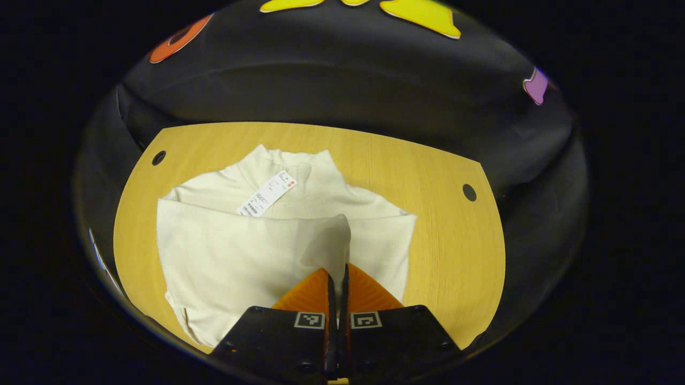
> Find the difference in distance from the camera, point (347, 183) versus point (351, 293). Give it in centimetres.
From the camera, point (347, 183) is more distant than point (351, 293) by 24.1 cm.
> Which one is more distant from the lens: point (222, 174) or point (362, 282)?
Seen from the camera, of point (222, 174) and point (362, 282) the further one is point (222, 174).
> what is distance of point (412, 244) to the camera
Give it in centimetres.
Along the camera's viewing axis, point (412, 244) is 28.6 cm out.
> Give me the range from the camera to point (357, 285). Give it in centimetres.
The distance between the camera and point (357, 285) comes out to 10.6 cm.
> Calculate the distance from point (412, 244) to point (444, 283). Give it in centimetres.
The direct distance between point (412, 244) and point (444, 283) works out to 12.2 cm.
